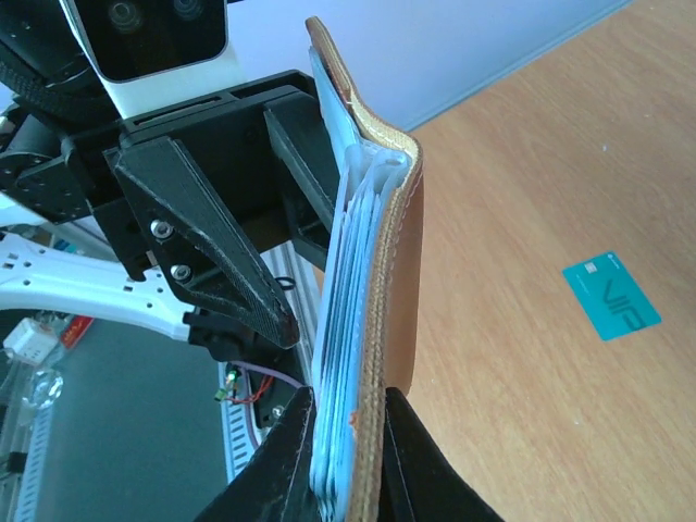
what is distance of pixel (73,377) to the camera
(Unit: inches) Approximately 28.3 in.
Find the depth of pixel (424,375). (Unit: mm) Approximately 457 mm.
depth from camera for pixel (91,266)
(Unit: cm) Approximately 41.6 cm.
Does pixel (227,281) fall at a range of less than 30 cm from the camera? Yes.
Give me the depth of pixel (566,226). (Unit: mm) Approximately 470 mm.
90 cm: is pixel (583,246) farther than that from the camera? No.
